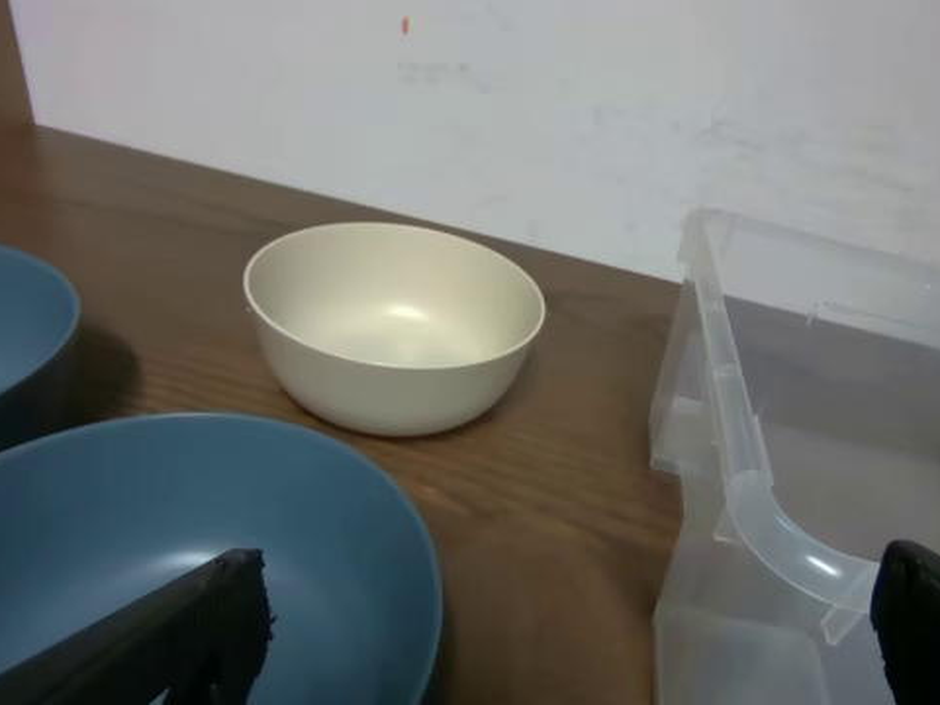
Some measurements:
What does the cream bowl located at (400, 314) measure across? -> ~14.9 centimetres
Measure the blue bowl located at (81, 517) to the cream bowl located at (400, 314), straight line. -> ~23.0 centimetres
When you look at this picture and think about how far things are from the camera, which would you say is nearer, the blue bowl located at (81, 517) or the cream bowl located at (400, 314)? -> the blue bowl
